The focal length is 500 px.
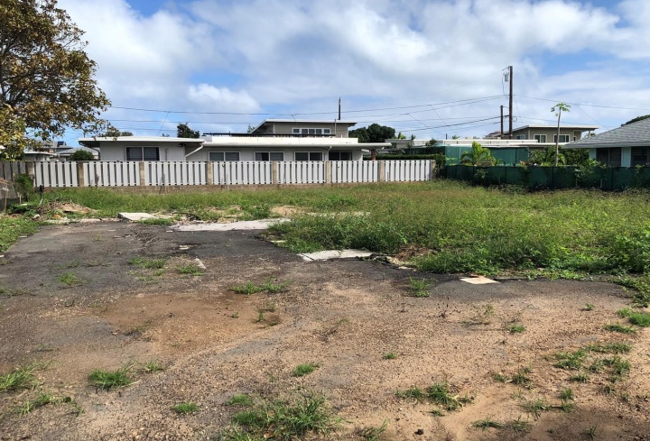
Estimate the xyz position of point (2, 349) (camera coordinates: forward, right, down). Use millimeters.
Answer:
(4026, -2597, 1038)

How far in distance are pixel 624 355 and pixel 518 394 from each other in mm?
1213

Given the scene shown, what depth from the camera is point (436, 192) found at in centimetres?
1990

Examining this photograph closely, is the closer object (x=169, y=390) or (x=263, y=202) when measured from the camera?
(x=169, y=390)

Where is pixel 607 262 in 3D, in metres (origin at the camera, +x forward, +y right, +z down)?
(7.08, 3.98, 0.60)

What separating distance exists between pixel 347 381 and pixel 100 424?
1.58 metres

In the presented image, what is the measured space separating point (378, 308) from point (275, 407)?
242cm

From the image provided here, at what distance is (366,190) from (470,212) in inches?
407

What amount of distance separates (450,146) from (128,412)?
39178mm

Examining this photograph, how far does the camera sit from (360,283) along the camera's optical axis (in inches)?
256

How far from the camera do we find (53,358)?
12.7 ft

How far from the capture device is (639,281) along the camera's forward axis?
610cm

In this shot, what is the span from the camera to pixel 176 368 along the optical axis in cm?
374

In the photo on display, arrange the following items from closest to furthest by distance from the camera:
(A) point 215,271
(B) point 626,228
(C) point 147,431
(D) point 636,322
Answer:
(C) point 147,431, (D) point 636,322, (A) point 215,271, (B) point 626,228

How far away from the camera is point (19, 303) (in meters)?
5.35

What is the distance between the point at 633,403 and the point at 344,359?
1941mm

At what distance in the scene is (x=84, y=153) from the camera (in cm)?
4121

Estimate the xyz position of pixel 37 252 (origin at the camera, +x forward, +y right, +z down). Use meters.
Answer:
(8.64, -4.96, 0.54)

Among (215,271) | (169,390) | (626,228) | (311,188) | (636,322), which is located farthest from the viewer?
(311,188)

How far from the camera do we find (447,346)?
13.6 feet

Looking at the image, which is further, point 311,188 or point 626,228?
point 311,188

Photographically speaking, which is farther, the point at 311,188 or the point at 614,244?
the point at 311,188

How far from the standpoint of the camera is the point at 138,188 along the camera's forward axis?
2081cm
